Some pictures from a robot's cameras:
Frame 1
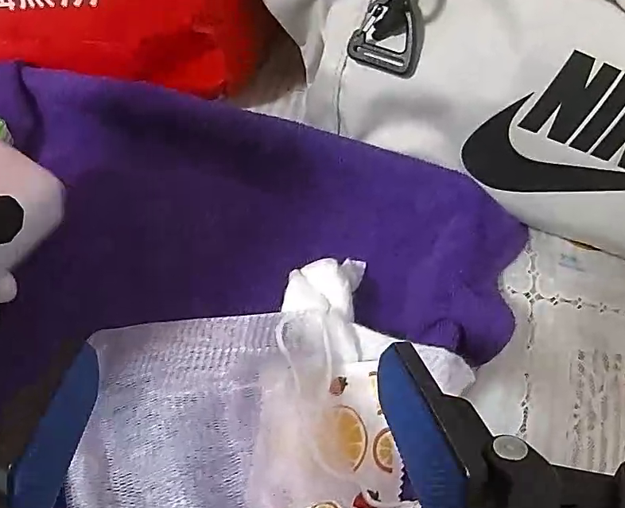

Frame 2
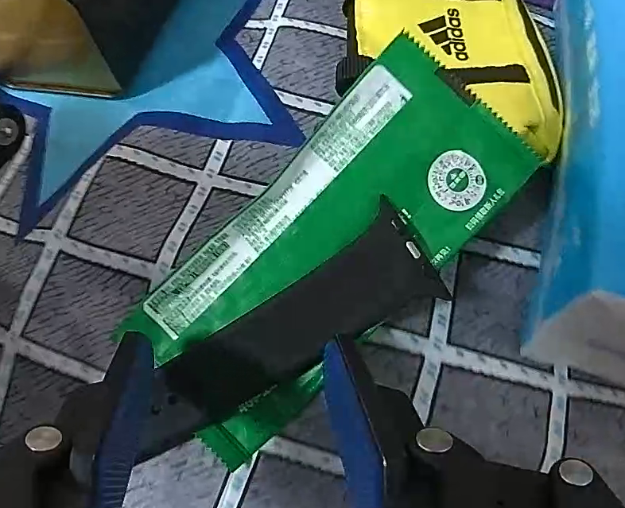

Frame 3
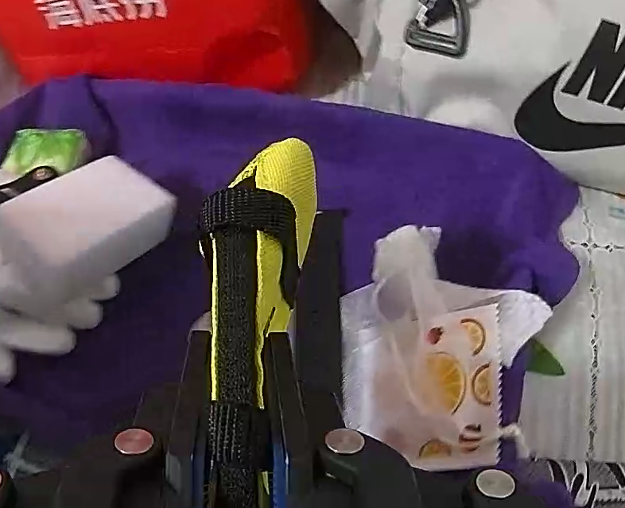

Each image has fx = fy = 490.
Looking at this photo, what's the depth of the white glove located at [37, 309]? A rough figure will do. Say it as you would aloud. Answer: Twenty-one centimetres.
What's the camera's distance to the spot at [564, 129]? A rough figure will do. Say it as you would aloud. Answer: Twenty-two centimetres.
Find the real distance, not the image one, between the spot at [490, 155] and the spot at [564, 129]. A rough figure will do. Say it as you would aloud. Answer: Four centimetres.
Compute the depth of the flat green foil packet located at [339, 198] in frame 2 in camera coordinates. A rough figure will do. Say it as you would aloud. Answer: Thirteen centimetres.
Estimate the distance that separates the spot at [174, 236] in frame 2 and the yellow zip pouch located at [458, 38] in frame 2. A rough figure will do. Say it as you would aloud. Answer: Twelve centimetres.
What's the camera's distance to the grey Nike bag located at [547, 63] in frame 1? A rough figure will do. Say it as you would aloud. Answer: Eighteen centimetres.
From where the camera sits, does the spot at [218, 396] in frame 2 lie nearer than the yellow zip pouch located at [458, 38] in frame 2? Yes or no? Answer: Yes.
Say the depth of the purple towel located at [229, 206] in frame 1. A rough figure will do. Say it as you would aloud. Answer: Twenty-four centimetres.
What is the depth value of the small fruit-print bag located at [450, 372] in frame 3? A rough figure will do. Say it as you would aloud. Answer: Eighteen centimetres.
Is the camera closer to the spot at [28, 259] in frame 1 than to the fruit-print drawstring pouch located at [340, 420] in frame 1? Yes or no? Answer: No.
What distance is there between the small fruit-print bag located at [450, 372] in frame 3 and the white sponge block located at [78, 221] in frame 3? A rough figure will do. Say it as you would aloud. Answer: Seventeen centimetres.
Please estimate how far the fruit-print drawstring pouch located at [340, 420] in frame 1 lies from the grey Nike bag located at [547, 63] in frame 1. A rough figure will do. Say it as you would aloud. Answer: Seventeen centimetres.
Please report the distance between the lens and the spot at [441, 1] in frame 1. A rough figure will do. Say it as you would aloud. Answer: Nineteen centimetres.
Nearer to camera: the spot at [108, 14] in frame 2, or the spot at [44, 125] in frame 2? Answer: The spot at [108, 14] in frame 2.
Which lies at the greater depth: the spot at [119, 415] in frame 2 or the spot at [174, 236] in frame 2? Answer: The spot at [174, 236] in frame 2.
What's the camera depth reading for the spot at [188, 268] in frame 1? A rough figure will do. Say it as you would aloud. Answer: Twenty-two centimetres.
